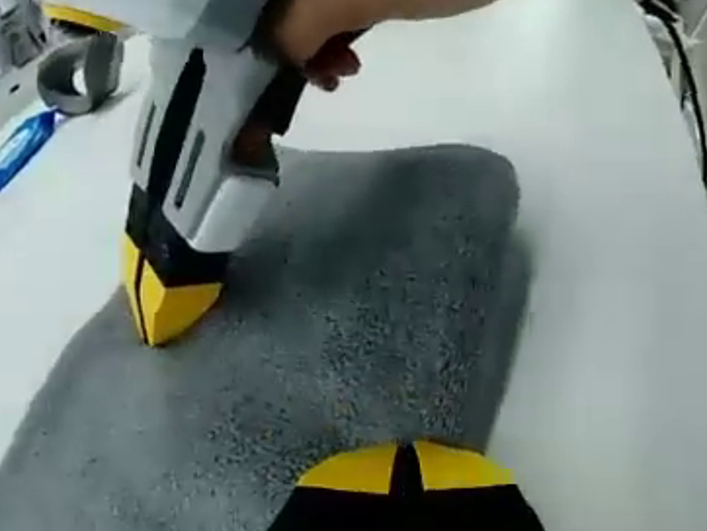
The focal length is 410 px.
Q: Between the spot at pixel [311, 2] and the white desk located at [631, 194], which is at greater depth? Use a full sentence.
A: Seen from the camera, of the spot at pixel [311, 2] and the white desk located at [631, 194] the further one is the white desk located at [631, 194].
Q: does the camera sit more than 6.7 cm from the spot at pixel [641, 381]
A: Yes.
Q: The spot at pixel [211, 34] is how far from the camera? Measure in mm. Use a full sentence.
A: The depth of the spot at pixel [211, 34] is 89 mm.
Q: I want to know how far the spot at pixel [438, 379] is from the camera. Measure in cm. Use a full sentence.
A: The spot at pixel [438, 379] lies at roughly 13 cm from the camera.
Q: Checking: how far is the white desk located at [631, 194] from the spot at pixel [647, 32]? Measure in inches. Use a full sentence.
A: Measured in 3D, the distance from the white desk located at [631, 194] to the spot at pixel [647, 32] is 17 in.
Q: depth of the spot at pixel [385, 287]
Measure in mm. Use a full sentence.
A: The camera is separated from the spot at pixel [385, 287] by 155 mm.
